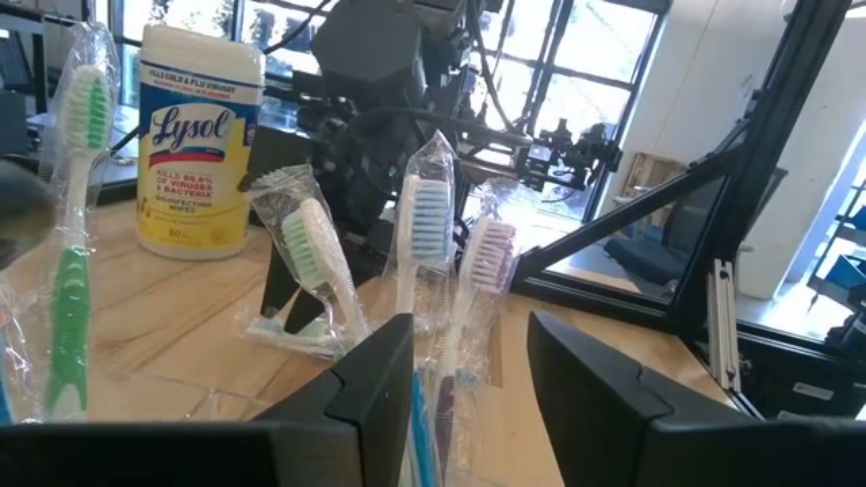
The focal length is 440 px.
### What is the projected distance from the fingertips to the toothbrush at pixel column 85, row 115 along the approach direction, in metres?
0.055 metres

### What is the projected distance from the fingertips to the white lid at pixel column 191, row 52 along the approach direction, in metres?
0.317 metres

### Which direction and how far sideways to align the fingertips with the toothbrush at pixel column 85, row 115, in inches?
Left by 5.0 inches

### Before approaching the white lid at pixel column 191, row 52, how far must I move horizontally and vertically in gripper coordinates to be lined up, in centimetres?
Left by 22.5 centimetres / up by 8.7 centimetres

